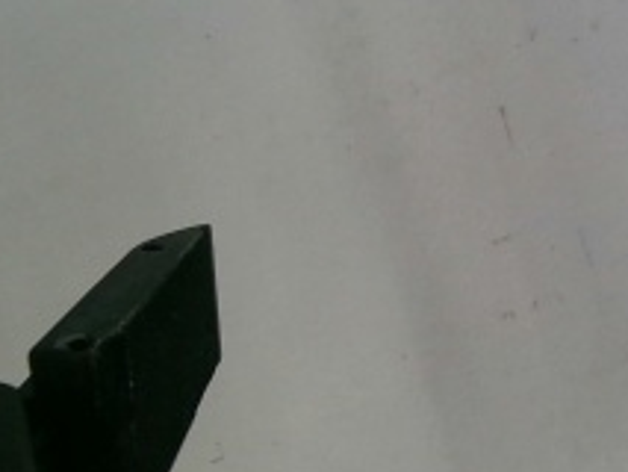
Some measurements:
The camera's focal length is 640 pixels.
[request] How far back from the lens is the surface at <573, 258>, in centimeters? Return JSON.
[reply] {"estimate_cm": 21.9}
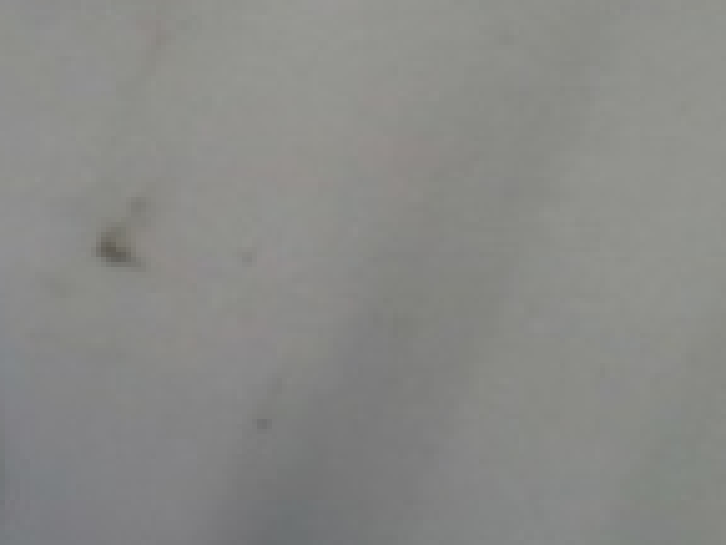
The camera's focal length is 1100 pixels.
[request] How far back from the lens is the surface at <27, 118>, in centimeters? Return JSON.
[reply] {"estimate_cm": 19.9}
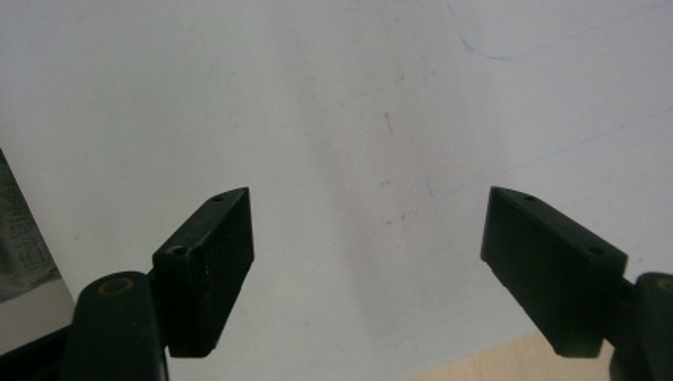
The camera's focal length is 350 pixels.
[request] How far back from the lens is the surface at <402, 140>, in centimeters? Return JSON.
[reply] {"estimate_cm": 23.1}
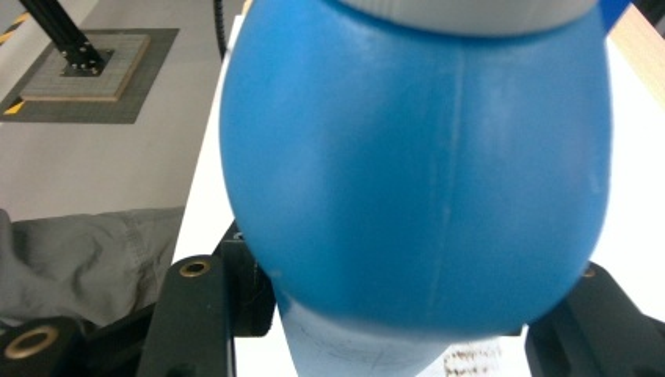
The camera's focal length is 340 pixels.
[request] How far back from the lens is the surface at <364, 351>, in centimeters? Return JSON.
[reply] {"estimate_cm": 7.4}
